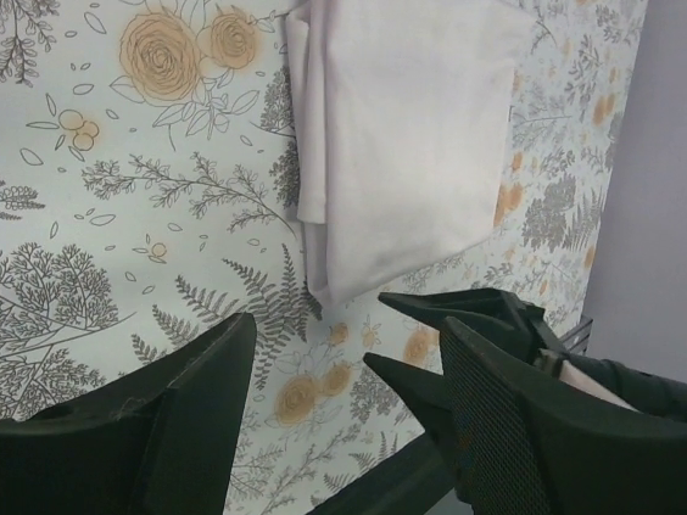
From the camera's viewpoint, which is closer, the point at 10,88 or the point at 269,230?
the point at 10,88

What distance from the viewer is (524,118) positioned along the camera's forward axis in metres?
0.495

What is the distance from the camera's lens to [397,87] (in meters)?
0.315

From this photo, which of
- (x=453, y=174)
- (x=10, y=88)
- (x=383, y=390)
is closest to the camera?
(x=10, y=88)

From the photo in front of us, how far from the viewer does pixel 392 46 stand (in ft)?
1.007

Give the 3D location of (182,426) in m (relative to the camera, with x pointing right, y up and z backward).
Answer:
(-0.030, -0.031, -0.087)

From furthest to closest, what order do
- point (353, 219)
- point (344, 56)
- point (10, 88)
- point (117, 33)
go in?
point (353, 219)
point (344, 56)
point (117, 33)
point (10, 88)

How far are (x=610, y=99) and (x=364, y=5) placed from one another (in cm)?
52.9

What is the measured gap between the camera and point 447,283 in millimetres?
462

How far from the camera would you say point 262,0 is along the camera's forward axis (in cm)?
25.5

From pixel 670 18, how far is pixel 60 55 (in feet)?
2.655

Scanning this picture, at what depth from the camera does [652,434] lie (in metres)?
0.059

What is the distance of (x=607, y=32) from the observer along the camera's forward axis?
0.600 m

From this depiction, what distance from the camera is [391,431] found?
45.3cm

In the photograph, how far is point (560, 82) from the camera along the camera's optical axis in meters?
0.537

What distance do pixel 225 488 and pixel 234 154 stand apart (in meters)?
0.187

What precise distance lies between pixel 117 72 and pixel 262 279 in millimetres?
138

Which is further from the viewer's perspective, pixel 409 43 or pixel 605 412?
pixel 409 43

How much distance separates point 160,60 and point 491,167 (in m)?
0.297

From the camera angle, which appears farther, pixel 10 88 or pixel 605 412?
pixel 10 88

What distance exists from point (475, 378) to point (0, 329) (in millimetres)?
202

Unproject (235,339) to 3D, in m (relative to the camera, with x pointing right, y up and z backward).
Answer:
(-0.029, -0.022, -0.127)

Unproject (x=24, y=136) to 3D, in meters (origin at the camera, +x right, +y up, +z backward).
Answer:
(-0.129, 0.049, -0.194)
